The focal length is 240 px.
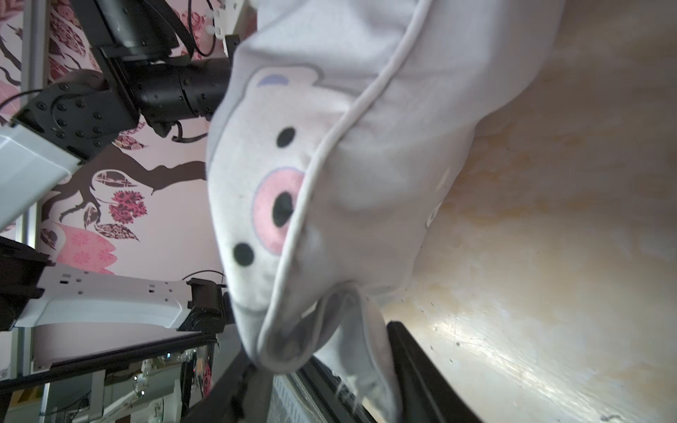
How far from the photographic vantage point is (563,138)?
0.156m

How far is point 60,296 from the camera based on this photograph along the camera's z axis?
315 mm

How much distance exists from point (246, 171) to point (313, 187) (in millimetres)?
21

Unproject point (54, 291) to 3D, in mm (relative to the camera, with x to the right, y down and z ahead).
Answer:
(-369, 105, 314)

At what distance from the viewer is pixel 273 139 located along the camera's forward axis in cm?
6.8

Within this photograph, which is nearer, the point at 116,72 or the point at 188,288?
the point at 116,72

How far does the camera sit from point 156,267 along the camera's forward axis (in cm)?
68.1

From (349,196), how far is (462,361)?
0.196m

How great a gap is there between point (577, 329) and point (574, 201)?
7.3cm

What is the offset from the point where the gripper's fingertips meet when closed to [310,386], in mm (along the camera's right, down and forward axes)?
(-34, 205, 268)

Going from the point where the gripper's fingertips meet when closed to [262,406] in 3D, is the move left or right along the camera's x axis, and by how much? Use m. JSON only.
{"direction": "left", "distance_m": 0.022}

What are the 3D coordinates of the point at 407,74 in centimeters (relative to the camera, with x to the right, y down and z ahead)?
(2.3, -3.9, 7.4)

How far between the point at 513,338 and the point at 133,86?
392 mm

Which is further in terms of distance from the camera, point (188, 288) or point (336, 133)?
point (188, 288)

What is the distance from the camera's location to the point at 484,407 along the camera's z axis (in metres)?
0.177

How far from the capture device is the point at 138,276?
0.657 m

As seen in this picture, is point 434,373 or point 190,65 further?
point 190,65

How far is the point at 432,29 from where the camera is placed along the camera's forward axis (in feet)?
0.239

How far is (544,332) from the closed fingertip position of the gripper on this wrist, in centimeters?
15.3

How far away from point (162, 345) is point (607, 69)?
0.972 metres

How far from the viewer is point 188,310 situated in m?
0.417

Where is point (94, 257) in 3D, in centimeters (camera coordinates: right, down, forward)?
(-60.0, 11.8, 59.7)

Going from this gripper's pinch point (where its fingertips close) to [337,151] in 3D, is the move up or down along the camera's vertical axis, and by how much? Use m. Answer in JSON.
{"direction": "up", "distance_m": 0.065}

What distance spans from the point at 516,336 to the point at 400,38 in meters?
0.195

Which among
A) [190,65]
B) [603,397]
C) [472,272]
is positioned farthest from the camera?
[190,65]

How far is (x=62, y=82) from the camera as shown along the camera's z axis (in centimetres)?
21.6

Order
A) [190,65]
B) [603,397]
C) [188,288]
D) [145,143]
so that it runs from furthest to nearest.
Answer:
[145,143] > [188,288] > [190,65] > [603,397]
